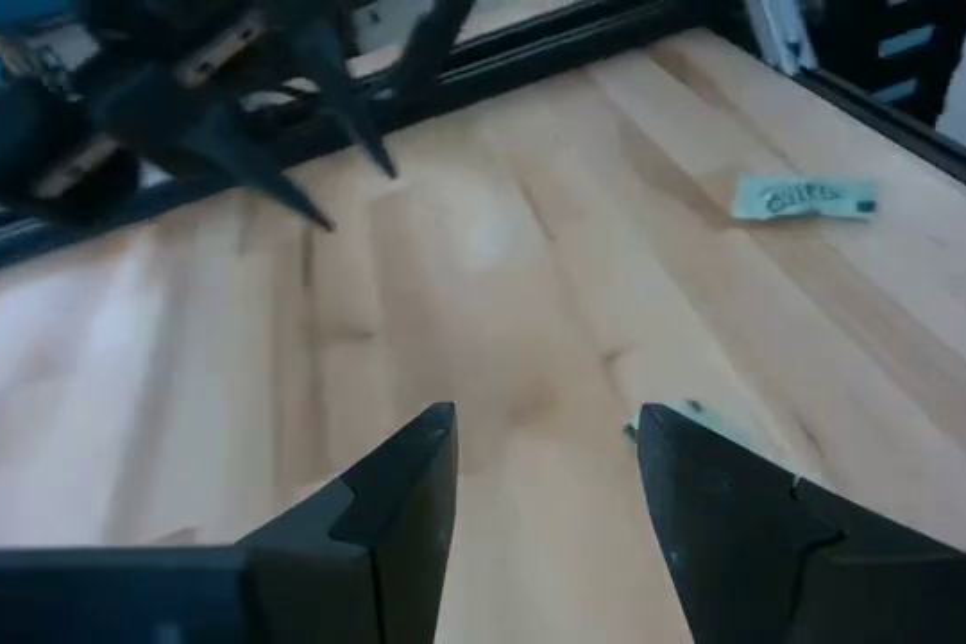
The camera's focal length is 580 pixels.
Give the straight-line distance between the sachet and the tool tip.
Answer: That's about 218 millimeters.
